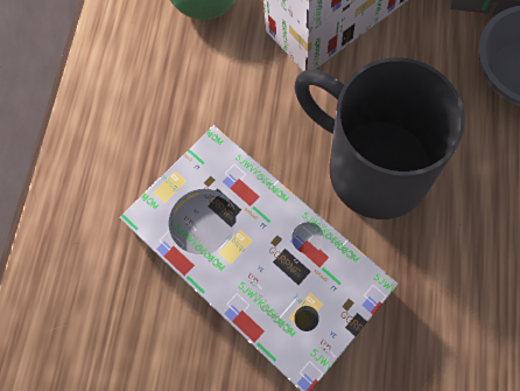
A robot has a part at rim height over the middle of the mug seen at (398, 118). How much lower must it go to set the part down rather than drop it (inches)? 3.6 inches
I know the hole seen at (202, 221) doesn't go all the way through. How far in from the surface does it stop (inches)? 0.5 inches
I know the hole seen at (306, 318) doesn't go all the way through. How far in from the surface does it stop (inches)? 1.0 inches
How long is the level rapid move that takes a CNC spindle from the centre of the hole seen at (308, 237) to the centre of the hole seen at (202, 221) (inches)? 2.7 inches
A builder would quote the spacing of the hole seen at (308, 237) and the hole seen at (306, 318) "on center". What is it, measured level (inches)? 2.0 inches
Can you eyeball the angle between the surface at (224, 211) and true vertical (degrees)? 89°
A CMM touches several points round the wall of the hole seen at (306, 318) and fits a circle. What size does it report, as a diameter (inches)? 0.6 inches
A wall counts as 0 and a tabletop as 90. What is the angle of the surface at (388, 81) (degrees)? 0°
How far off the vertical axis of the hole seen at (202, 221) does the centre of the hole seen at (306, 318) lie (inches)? 3.6 inches
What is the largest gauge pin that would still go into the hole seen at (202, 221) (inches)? 1.7 inches
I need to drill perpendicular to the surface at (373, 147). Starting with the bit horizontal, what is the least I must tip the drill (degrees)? 90°
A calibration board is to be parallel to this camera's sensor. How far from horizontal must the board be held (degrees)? 17°
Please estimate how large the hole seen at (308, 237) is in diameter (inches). 0.8 inches
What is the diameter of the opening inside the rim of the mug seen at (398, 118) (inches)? 2.7 inches
